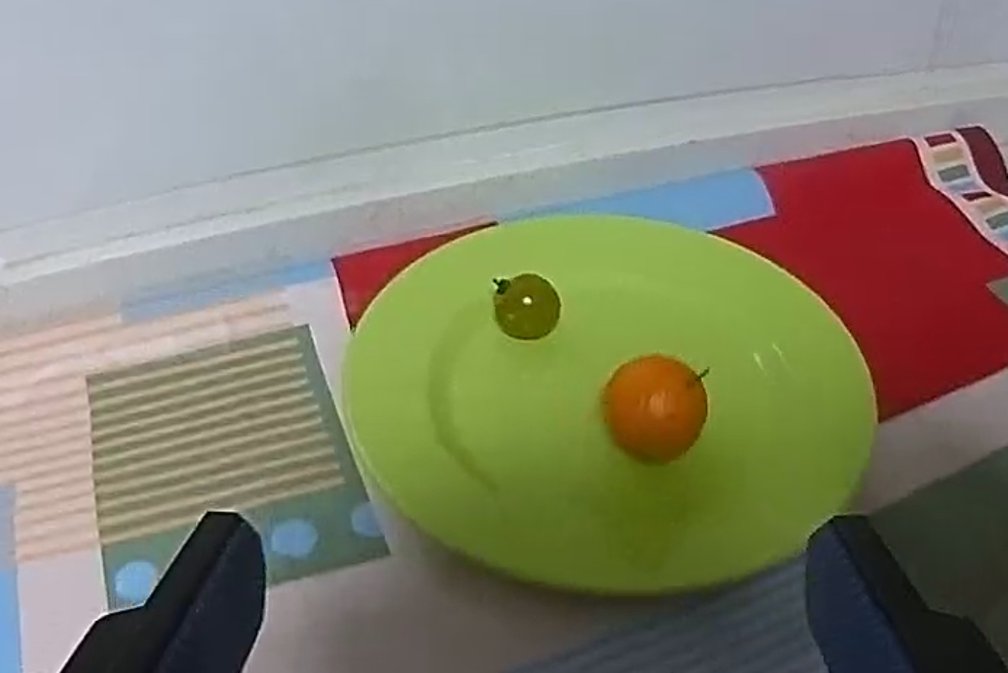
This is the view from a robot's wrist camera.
### In the real world, how wide is the green plate?
[A] 35.3 cm
[B] 21.2 cm
[C] 12.7 cm
[B]

### Checking: how far is the green plate from my camera right now?
[A] 55.3 cm
[B] 34.7 cm
[C] 21.8 cm
[D] 88.0 cm
[B]

